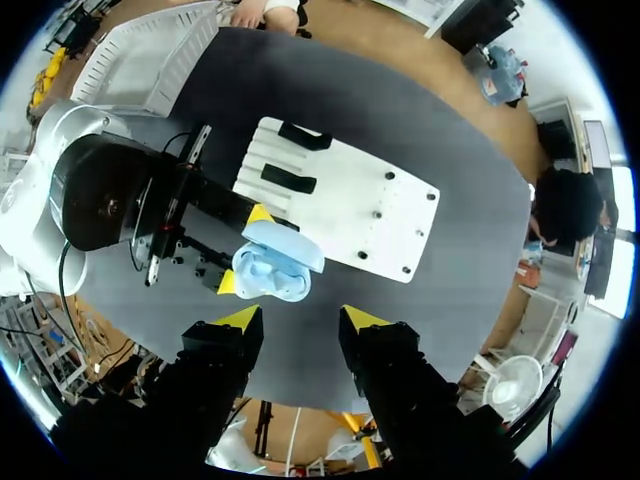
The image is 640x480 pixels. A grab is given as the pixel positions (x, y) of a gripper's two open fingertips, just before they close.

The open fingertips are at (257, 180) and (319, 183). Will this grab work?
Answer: Yes

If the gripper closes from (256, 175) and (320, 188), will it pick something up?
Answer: Yes

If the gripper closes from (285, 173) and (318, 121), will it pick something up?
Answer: No

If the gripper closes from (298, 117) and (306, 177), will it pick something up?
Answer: No

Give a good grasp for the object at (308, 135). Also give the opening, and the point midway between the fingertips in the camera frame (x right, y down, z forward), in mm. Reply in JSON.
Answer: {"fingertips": [[298, 153], [309, 127]], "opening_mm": 42, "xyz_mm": [-6, -124, 263]}

